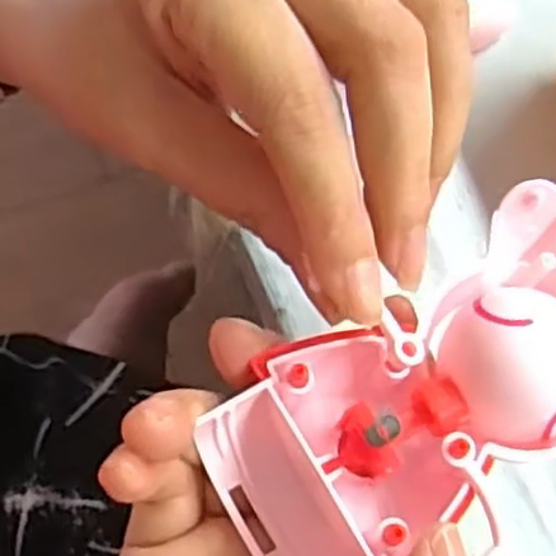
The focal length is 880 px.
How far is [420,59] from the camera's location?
17.5 cm

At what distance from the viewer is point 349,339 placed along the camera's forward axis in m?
0.194

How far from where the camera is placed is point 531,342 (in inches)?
7.32

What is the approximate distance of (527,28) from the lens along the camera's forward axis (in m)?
0.307

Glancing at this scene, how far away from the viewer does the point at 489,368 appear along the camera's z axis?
0.191 metres

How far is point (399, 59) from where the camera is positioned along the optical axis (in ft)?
0.565

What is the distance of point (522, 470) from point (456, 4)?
12.4 centimetres

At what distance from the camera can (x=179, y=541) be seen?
201mm

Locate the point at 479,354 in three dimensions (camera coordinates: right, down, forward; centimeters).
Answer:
(4.4, 1.7, 19.2)

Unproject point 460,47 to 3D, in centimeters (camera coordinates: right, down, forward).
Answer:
(4.0, -5.0, 18.9)

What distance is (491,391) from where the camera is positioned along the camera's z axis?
0.627 feet

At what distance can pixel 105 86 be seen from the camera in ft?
0.651

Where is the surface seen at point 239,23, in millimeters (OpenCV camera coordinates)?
(-7, -50, 174)
